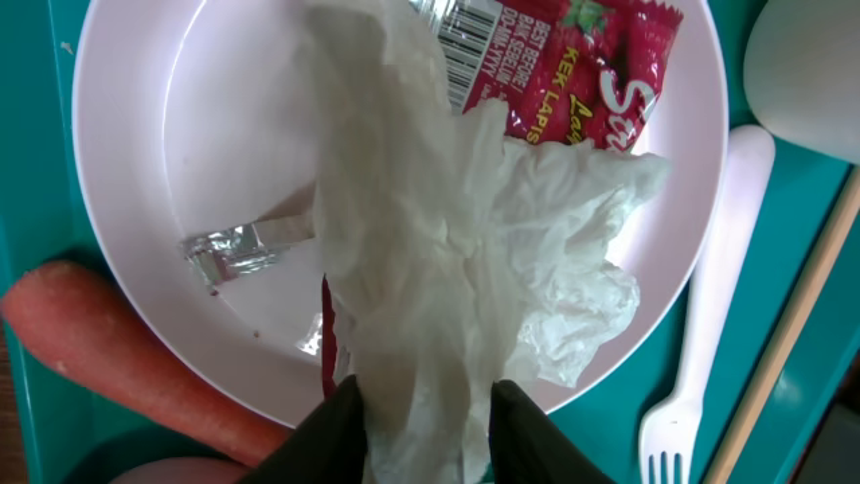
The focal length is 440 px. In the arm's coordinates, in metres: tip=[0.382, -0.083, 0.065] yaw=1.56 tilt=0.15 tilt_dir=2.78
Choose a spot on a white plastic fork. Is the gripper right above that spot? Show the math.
White plastic fork: at (669, 422)
Where the gripper would land: (419, 281)
Error right in the image ≈ 0.105 m
Error up in the image ≈ -0.065 m
Image right, in the arm's axes = (cos(yaw), sin(yaw)) = (cos(1.56), sin(1.56)) = (0.011, 1.000)
Image up, in the arm's axes = (-sin(yaw), cos(yaw)) = (-1.000, 0.011)
Move = error right × image right + error up × image up = 0.105 × (0.011, 1.000) + (-0.065) × (-1.000, 0.011) = (0.066, 0.104) m
Goal = tip + move = (0.382, -0.083) + (0.066, 0.104) = (0.448, 0.021) m
Length of the move = √(0.066² + 0.104²) = 0.123 m
Lined up (within 0.02 m)? 0.123 ≥ 0.02, so no
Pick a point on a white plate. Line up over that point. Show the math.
White plate: at (192, 153)
Where the gripper would land: (419, 281)
Error right in the image ≈ -0.071 m
Error up in the image ≈ 0.045 m
Image right, in the arm's axes = (cos(yaw), sin(yaw)) = (cos(1.56), sin(1.56)) = (0.011, 1.000)
Image up, in the arm's axes = (-sin(yaw), cos(yaw)) = (-1.000, 0.011)
Move = error right × image right + error up × image up = -0.071 × (0.011, 1.000) + 0.045 × (-1.000, 0.011) = (-0.046, -0.071) m
Goal = tip + move = (0.382, -0.083) + (-0.046, -0.071) = (0.336, -0.154) m
Length of the move = √((-0.046)² + (-0.071)²) = 0.085 m
Lined up before moving (within 0.02 m)? 0.085 ≥ 0.02, so no
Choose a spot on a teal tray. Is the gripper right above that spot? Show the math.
Teal tray: at (88, 438)
Where the gripper would land: (419, 281)
Error right in the image ≈ -0.134 m
Error up in the image ≈ -0.070 m
Image right, in the arm's axes = (cos(yaw), sin(yaw)) = (cos(1.56), sin(1.56)) = (0.011, 1.000)
Image up, in the arm's axes = (-sin(yaw), cos(yaw)) = (-1.000, 0.011)
Move = error right × image right + error up × image up = -0.134 × (0.011, 1.000) + (-0.070) × (-1.000, 0.011) = (0.069, -0.135) m
Goal = tip + move = (0.382, -0.083) + (0.069, -0.135) = (0.451, -0.218) m
Length of the move = √(0.069² + (-0.135)²) = 0.152 m
Lined up (within 0.02 m)? 0.152 ≥ 0.02, so no
